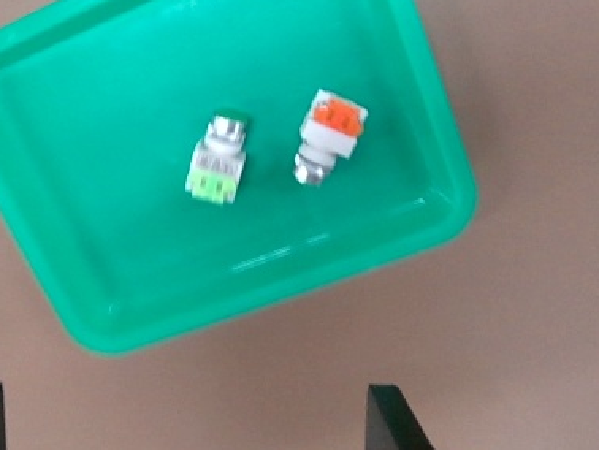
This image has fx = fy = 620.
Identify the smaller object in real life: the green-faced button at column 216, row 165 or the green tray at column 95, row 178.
green-faced button

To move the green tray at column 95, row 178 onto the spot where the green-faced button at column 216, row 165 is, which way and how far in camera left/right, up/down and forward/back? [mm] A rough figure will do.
right by 94, up by 10, back by 40

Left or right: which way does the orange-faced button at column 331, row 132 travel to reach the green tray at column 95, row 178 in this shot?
left

